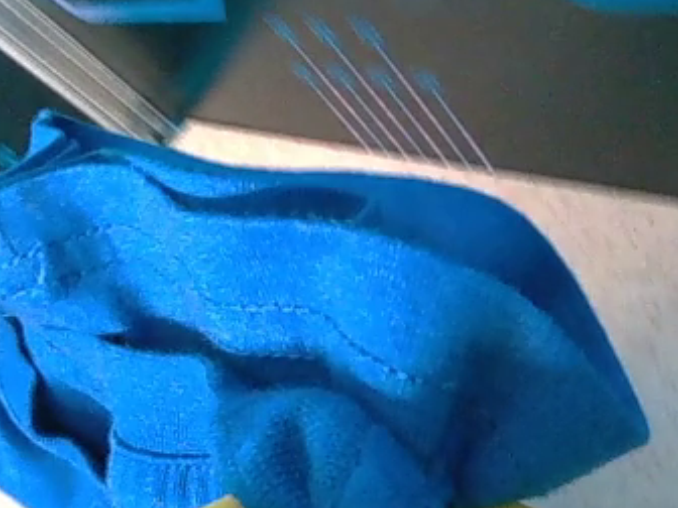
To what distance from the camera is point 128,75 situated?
719 mm

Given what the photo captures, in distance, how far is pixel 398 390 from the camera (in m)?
0.081

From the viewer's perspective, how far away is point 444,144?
19.18 inches

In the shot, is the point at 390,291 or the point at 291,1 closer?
the point at 390,291

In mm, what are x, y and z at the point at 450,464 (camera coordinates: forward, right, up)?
(81, 11, -21)

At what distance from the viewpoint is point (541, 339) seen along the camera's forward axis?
0.078 metres

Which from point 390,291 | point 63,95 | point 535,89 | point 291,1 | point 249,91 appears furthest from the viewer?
point 63,95

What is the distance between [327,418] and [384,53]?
372 millimetres

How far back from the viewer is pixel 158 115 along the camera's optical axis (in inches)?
30.64

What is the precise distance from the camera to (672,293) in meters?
0.379

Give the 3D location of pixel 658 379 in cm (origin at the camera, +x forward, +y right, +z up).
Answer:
(36.1, 14.7, -5.8)

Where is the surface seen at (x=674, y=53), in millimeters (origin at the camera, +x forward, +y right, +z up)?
(302, 132, 79)

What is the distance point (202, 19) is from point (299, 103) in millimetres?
88

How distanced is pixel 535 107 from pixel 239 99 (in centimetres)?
29.1

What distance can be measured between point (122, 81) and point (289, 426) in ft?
2.360

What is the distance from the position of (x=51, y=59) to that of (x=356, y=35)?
1.316 feet

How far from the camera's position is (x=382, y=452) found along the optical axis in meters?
0.078

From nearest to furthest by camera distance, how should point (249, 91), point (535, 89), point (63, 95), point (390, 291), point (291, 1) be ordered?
point (390, 291) → point (535, 89) → point (291, 1) → point (249, 91) → point (63, 95)

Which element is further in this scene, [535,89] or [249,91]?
[249,91]

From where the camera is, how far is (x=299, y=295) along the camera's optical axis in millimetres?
88

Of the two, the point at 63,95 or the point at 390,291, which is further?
the point at 63,95

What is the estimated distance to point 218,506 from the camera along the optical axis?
81 mm

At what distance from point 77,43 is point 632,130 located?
1.723ft
